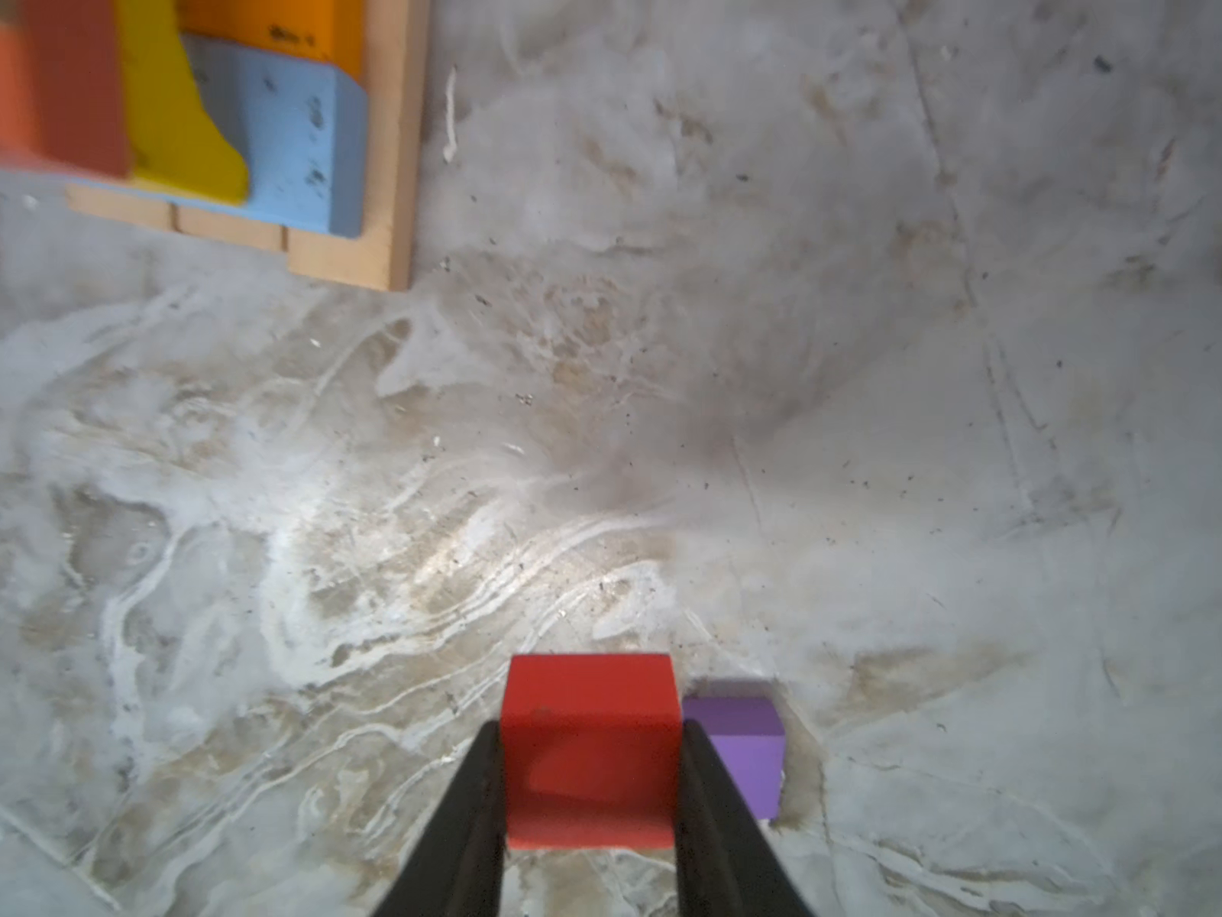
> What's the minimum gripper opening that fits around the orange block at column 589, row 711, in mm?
Approximately 29 mm
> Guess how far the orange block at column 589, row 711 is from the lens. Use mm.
Approximately 86 mm
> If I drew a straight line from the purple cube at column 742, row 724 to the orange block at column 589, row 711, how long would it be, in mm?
Approximately 93 mm
